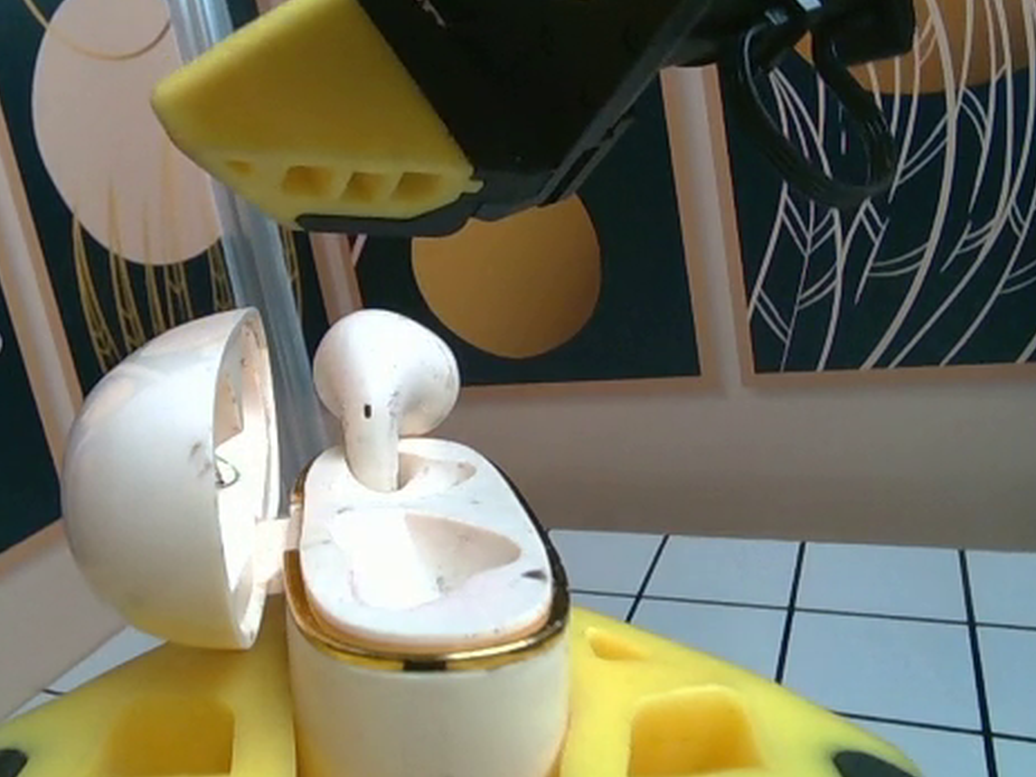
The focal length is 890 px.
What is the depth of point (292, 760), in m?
0.074
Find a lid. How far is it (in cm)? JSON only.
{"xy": [171, 453], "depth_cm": 8.2}
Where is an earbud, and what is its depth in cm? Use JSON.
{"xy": [381, 386], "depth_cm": 10.1}
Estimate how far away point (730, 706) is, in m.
0.079
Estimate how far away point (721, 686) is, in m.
0.081
